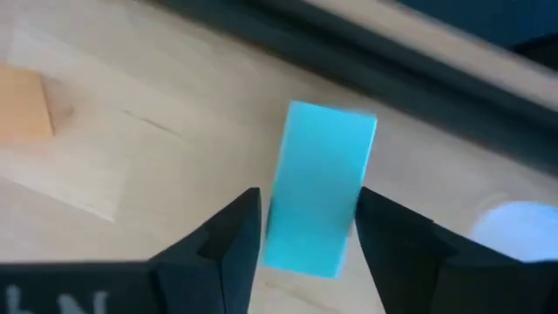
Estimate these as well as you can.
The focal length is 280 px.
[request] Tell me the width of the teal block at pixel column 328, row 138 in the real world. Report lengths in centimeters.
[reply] 2.9 cm
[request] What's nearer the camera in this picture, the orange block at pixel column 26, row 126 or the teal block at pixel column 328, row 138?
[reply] the teal block
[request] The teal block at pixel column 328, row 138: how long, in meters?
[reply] 0.059 m
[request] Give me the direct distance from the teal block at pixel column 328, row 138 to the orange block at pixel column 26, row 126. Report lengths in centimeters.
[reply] 14.1 cm
